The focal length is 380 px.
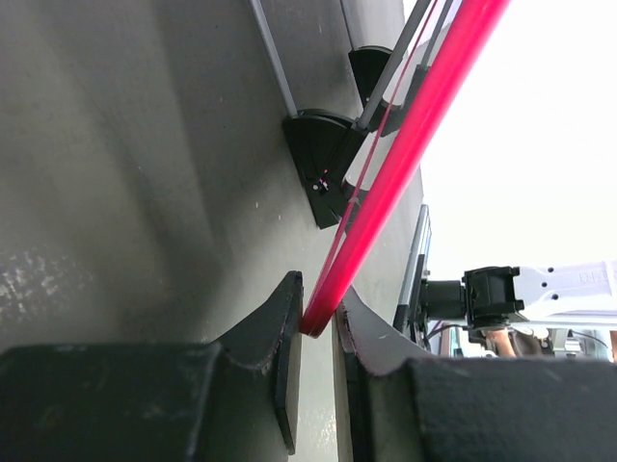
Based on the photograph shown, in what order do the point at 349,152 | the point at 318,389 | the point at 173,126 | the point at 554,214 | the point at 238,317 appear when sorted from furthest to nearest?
1. the point at 554,214
2. the point at 318,389
3. the point at 349,152
4. the point at 238,317
5. the point at 173,126

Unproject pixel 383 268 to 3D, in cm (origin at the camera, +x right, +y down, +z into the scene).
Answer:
(7.5, 3.9, 40.4)

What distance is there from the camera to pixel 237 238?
150 mm

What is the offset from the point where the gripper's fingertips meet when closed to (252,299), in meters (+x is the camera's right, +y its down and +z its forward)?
(-0.027, 0.009, 0.008)

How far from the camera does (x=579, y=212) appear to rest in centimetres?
75.6

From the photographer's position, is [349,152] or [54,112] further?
[349,152]

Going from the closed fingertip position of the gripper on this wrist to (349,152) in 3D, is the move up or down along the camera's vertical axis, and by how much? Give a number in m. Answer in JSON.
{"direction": "up", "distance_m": 0.059}

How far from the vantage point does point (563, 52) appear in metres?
0.65

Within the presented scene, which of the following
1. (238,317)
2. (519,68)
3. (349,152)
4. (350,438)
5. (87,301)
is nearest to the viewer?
(350,438)

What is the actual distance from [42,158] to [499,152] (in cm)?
81.6

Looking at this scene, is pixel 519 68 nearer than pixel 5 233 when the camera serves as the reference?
No

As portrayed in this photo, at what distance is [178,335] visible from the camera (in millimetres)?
117

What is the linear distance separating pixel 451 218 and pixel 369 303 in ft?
1.90

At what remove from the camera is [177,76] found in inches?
4.78

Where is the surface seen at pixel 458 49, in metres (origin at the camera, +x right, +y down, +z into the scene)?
(0.027, -0.034, 0.069)

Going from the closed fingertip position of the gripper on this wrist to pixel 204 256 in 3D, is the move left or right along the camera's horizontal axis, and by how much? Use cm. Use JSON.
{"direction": "left", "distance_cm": 3.8}

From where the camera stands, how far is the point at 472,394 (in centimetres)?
3.1

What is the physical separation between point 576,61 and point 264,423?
825 mm

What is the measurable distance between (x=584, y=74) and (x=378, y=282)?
23.37 inches

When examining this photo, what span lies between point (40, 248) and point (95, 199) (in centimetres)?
1.8

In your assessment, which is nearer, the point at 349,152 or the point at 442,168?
the point at 349,152

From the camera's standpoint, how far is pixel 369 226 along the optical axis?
9.1 centimetres

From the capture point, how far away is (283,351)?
0.257 ft

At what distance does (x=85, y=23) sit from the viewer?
92 mm

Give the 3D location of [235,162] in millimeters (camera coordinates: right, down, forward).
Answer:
(-31, -28, 151)

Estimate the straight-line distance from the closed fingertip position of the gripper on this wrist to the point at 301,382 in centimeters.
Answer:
7.8

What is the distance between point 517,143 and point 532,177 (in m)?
0.08
